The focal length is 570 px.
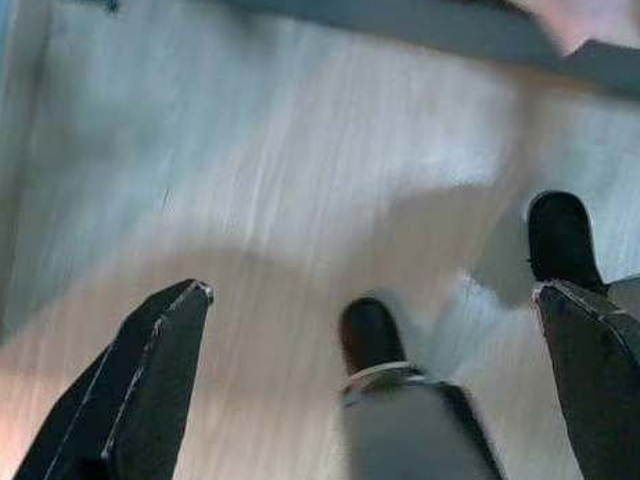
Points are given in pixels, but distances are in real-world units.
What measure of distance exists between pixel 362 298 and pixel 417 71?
10.13 inches

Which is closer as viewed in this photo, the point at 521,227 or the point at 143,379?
the point at 143,379

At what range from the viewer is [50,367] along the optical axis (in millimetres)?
633

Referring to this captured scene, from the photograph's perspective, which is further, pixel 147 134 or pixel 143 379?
pixel 147 134

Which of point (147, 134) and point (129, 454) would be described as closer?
point (129, 454)

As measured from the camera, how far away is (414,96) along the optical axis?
605mm

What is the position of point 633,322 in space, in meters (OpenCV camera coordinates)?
(0.049, 0.013, 0.087)

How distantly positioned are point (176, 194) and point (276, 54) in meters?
0.187

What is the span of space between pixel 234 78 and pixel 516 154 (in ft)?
1.052

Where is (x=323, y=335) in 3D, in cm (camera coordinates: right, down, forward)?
(0.4, 10.6, 63.5)

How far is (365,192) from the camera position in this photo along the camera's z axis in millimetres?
617

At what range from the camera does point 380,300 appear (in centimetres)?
62.9

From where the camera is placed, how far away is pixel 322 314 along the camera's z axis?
632 mm

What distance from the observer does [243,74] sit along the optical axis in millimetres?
601

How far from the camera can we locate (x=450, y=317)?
63.4cm

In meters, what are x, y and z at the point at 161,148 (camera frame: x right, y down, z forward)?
(-0.172, -0.100, 0.608)

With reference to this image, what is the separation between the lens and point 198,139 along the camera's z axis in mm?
608

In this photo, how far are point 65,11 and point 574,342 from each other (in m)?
0.638

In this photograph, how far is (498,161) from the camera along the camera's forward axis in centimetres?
61.4

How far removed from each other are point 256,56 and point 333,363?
0.350 metres

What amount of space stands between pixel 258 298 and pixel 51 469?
56.6 centimetres
